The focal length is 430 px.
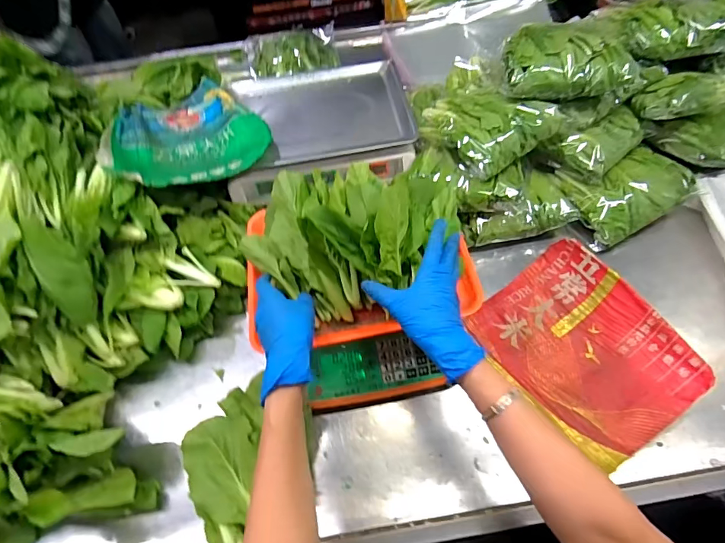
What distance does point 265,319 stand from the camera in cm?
48.1

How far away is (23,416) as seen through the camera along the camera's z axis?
50.9 cm

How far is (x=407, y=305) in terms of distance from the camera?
0.462 meters

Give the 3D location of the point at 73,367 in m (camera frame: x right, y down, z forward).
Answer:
(-0.395, 0.132, 0.615)

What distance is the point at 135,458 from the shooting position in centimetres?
60.8

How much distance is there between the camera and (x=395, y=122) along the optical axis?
77.3cm

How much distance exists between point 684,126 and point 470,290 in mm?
595

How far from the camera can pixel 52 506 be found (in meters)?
0.515

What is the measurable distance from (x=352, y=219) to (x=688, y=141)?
682 millimetres

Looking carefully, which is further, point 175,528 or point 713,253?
point 713,253

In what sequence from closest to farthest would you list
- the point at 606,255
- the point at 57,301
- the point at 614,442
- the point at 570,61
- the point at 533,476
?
the point at 533,476 < the point at 614,442 < the point at 57,301 < the point at 570,61 < the point at 606,255

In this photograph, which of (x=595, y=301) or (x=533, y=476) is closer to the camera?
(x=533, y=476)

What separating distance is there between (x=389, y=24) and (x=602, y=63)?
63.8 cm

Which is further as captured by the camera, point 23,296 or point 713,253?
point 713,253

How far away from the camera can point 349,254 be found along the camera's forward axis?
497 millimetres

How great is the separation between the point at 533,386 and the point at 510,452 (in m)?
0.215

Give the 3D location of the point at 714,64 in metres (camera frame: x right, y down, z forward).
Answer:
(0.639, -0.376, 0.742)

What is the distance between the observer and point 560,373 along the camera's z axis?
60.3 cm

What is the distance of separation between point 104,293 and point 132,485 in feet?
0.861

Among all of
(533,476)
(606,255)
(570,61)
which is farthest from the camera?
(606,255)

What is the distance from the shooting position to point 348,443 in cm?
58.8

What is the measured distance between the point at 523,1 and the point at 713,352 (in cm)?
99.0

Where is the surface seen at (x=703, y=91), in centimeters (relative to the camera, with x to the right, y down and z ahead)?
(59.1, -31.2, 71.0)
